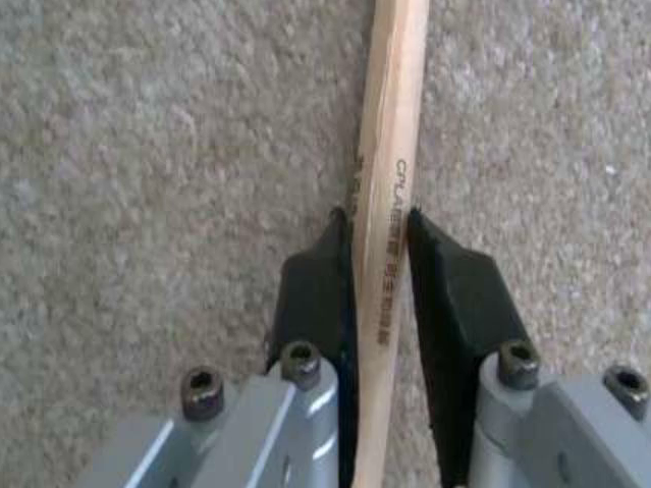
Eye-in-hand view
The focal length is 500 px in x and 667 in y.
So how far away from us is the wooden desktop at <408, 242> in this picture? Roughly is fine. I'd need a view that shows the wooden desktop, and this one doesn't.
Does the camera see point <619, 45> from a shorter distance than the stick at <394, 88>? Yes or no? no
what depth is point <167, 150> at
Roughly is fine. Its depth is about 12 centimetres.
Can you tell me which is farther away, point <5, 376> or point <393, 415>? The farther one is point <393, 415>.
